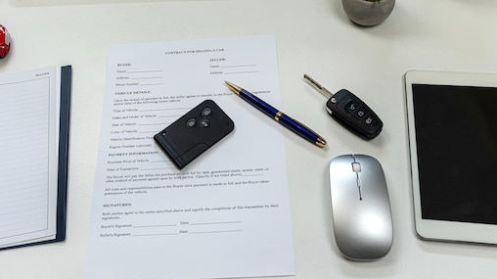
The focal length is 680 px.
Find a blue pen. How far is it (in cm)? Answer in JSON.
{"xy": [278, 116], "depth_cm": 77.7}
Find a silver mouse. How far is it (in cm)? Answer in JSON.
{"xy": [360, 207], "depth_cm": 71.3}
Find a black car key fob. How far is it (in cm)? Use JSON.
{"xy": [350, 112], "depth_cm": 76.6}
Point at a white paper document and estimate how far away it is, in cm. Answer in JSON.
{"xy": [196, 195], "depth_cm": 74.6}
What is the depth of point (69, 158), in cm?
78.1
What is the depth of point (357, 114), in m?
0.76
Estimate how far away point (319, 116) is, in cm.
78.5
